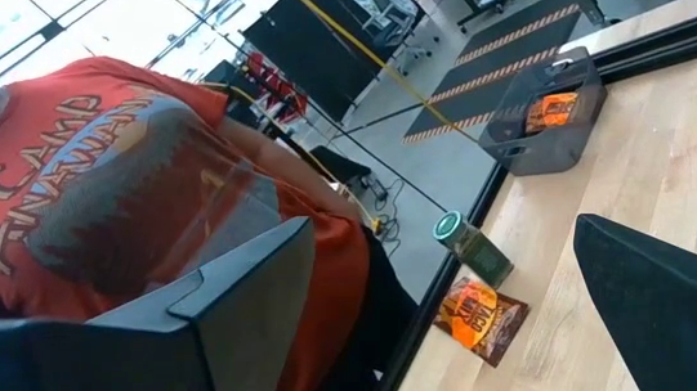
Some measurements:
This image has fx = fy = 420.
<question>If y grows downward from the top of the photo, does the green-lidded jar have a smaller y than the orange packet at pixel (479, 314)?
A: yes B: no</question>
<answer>A: yes</answer>
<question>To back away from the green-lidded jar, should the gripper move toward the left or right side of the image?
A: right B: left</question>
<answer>B: left</answer>
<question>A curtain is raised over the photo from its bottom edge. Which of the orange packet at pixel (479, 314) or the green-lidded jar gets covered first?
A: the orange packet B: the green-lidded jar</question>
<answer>A: the orange packet</answer>
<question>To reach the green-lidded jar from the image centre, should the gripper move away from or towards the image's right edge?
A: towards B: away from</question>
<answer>A: towards</answer>
